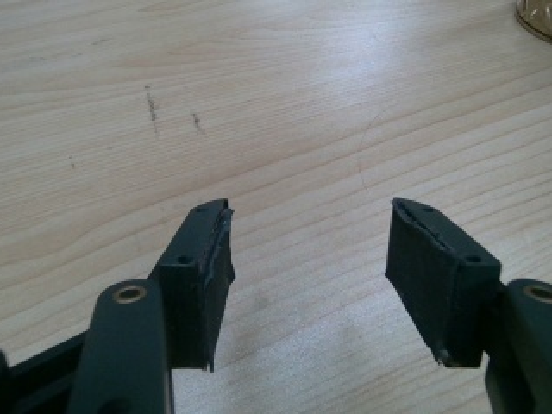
Tell me the distance from the camera to the spot at pixel 426,176. Report lengths in cm. Digits only. 17.2
closer to camera: the spot at pixel 133,87 or the spot at pixel 209,297? spot at pixel 209,297
In terms of distance from the camera, by what margin does the spot at pixel 26,171 exceed the spot at pixel 75,332 (cm)? Digits only. 4.1
How much deeper does the spot at pixel 7,147 sit in the image than the spot at pixel 288,219 (cm)? Digits only. 2.6
Measure the spot at pixel 288,219 to the spot at pixel 7,147, straight line. Report lengths in cm. Digits only. 14.8
Give the 3D distance separating the spot at pixel 426,176 and the spot at pixel 75,332. Report lengths in cm. Digits only. 15.9
